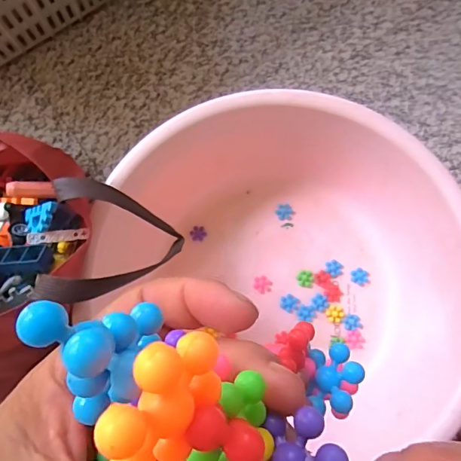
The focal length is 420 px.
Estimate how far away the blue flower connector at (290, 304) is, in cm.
65.4
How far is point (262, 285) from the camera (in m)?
0.66
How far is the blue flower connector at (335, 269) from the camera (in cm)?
66.7
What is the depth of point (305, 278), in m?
0.66
